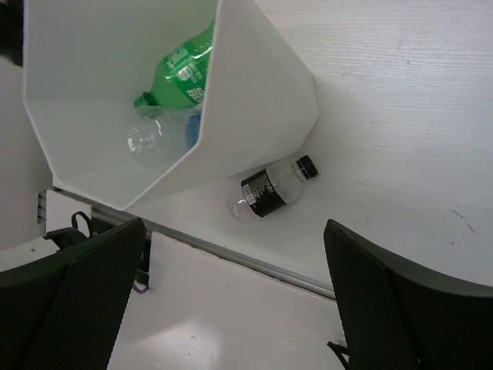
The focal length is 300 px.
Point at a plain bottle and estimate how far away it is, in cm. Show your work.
Location: (274, 186)
Edges: (229, 210), (314, 166)
Span in the image = √((314 − 229)² + (210 − 166)²) = 96 px
Actual span ≈ 13.3 cm
Depth = focal length × actual span / span in the image = 300 × 13.3 / 96 = 41.6 cm
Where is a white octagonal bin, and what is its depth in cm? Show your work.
Location: (95, 52)
Edges: (25, 104), (316, 104)
Span in the image = 316 − 25 = 291 px
Actual span ≈ 31.7 cm
Depth = focal length × actual span / span in the image = 300 × 31.7 / 291 = 32.7 cm
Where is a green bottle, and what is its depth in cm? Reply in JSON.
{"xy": [179, 85], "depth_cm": 32.4}
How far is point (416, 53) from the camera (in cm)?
35.8
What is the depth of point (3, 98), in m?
0.69
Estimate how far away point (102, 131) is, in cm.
31.6
